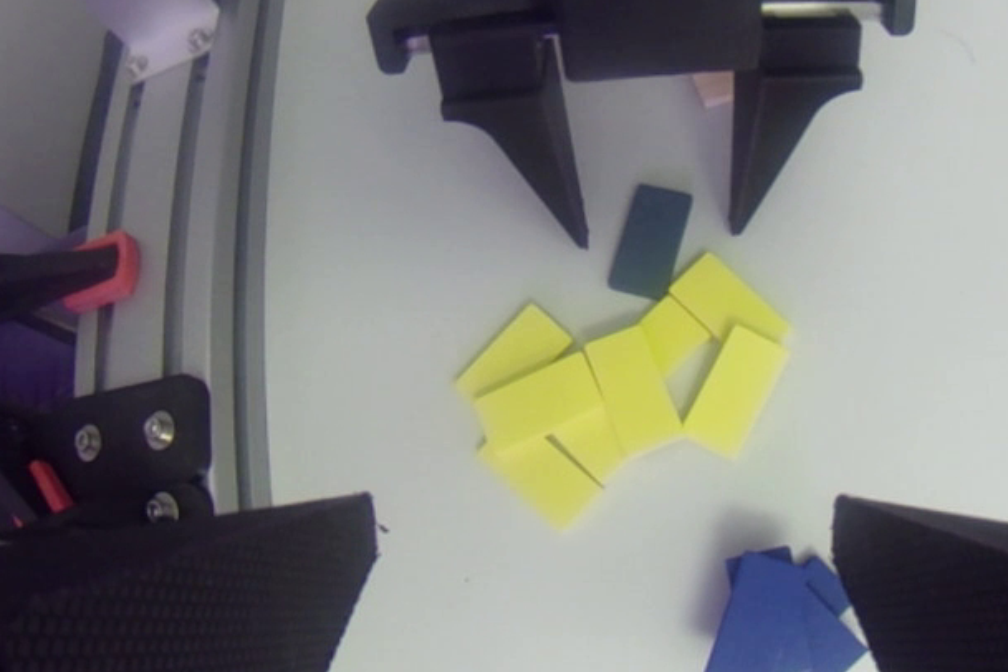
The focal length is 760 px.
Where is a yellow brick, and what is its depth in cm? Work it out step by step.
Location: (748, 363)
Endpoints: (706, 445), (764, 337)
Size in pixels = √((764 − 706)² + (445 − 337)²) = 123 px
Physical size ≈ 4.1 cm
Distance = focal length × physical size / size in pixels = 760 × 4.1 / 123 = 25.3 cm
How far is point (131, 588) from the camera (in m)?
0.056
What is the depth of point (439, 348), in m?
0.280
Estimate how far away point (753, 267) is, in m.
0.273
